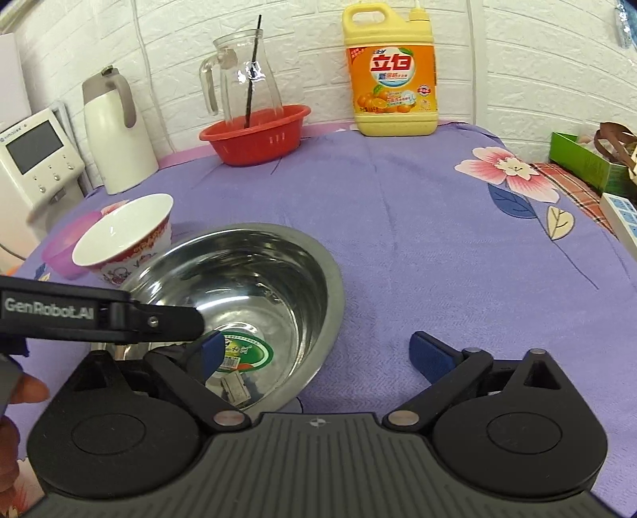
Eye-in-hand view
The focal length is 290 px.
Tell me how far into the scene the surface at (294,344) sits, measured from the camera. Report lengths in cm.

Maybe 16.4 cm.

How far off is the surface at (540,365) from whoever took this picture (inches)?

Maybe 2.8 in.

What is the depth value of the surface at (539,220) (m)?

Its depth is about 0.214 m.

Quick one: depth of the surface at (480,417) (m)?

Somewhere near 0.051 m.

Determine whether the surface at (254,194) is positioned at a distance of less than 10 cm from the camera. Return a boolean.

False

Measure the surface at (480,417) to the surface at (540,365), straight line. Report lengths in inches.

I get 1.6 in.

